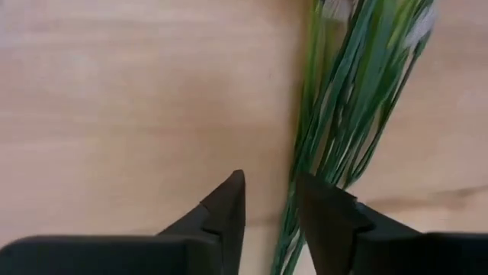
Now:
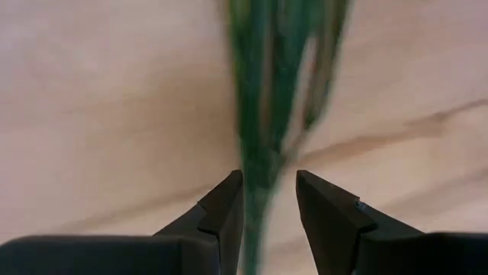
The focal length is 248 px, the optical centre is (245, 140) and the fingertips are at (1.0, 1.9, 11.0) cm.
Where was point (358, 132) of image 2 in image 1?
[388, 195]
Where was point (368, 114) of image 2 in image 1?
[399, 181]
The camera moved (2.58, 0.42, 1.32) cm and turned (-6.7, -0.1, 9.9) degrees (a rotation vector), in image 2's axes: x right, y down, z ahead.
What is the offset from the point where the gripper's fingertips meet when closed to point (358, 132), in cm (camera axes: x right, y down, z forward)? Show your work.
Match in image 1: (388, 195)
Lens distortion: small
Without the rotation = (388, 195) rotated by (6.7, 0.1, -9.9) degrees = (391, 140)
Disparity in x = 391 - 358 = 33 px
Pixels from centre = 391 - 245 = 146 px
Depth = (focal length * move right - pixels from centre * move ahead) / disparity = (248 * 2.58 - 146 * 1.32) / 33 = (639.84 - 192.72) / 33 = 447.12 / 33 = 13.5 cm
Right of the camera = (x - centre x) * depth / focal length = (358 - 245) * 13.5 / 248 = 6.2 cm
Down from the camera = (y - centre y) * depth / focal length = (132 - 140) * 13.5 / 248 = -0.4 cm
From the fingertips = (right, down, depth) - fingertips = (6.2, -0.4, 13.5) - (1.0, 1.9, 11.0) = (5.2, -2.3, 2.5) cm
Would closing now pinch that exact spot? no
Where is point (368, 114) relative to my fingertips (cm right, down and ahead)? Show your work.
Match in image 1: (399, 181)
Lens distortion: small
Without the rotation = (399, 181) rotated by (6.7, 0.1, -9.9) degrees = (401, 125)
Disparity in x = 401 - 368 = 33 px
Pixels from centre = 401 - 245 = 156 px
Depth = (focal length * move right - pixels from centre * move ahead) / disparity = (248 * 2.58 - 156 * 1.32) / 33 = (639.84 - 205.92) / 33 = 433.92 / 33 = 13.1 cm
Right of the camera = (x - centre x) * depth / focal length = (368 - 245) * 13.1 / 248 = 6.5 cm
Down from the camera = (y - centre y) * depth / focal length = (114 - 140) * 13.1 / 248 = -1.4 cm
From the fingertips = (right, down, depth) - fingertips = (6.5, -1.4, 13.1) - (1.0, 1.9, 11.0) = (5.5, -3.3, 2.1) cm
Would closing now pinch that exact spot? no
